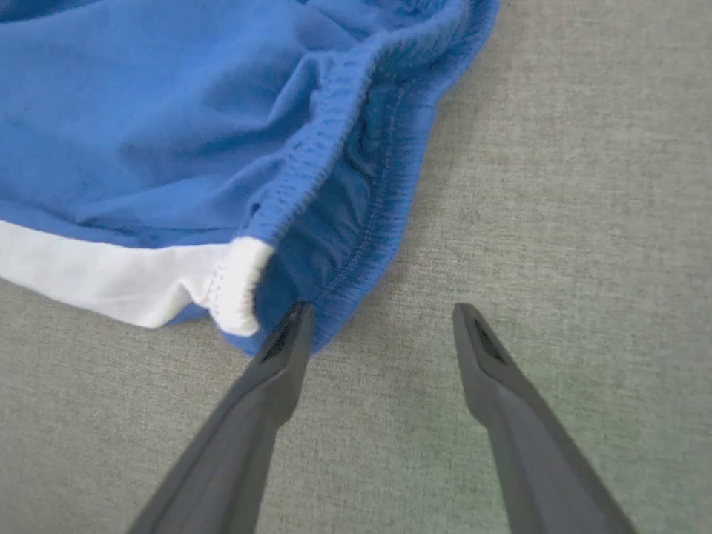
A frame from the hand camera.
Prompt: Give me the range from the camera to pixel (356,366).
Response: 117 millimetres.

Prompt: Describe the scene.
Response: A crumpled piece of clothing lies across the upper left of a plain, woven-looking surface. Two gripper fingers reach in from the bottom edge, one of them close to the clothing. The right side of the surface is empty.

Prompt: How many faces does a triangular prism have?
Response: Five faces

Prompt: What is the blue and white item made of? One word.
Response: Fabric

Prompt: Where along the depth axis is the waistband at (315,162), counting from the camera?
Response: 99 millimetres.

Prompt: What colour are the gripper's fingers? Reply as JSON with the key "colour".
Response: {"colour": "grey"}

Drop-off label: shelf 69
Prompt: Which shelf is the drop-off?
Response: Shelf 69

